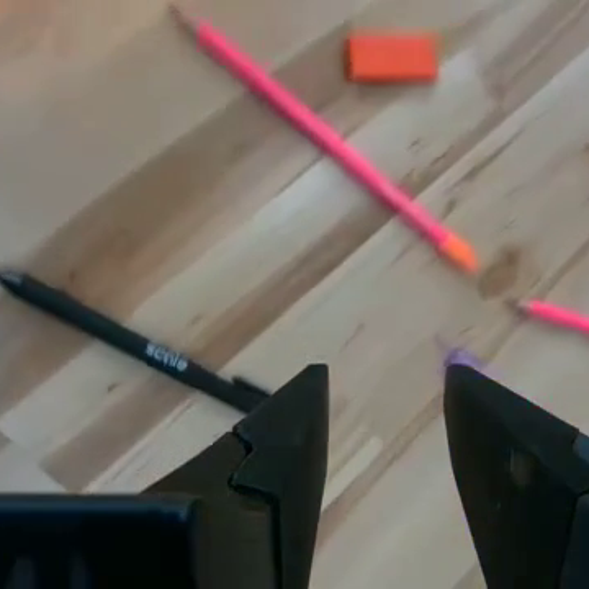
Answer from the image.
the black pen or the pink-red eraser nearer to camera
The black pen
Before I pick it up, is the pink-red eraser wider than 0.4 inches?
Yes
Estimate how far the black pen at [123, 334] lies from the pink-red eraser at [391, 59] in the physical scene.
About 6.9 inches
